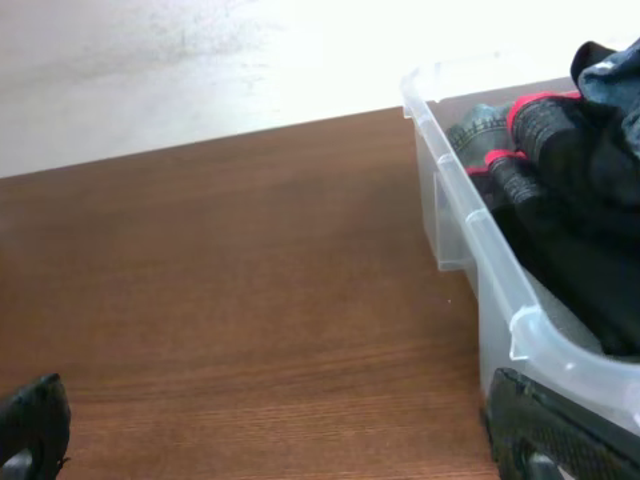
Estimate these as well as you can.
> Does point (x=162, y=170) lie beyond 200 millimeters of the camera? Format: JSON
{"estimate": true}
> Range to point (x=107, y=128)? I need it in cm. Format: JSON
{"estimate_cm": 60.1}
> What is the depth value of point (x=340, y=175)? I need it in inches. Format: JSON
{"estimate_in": 19.3}
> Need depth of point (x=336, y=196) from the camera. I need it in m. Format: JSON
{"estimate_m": 0.458}
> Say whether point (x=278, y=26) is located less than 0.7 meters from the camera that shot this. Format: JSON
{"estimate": true}
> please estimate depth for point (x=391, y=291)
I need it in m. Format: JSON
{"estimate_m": 0.346}
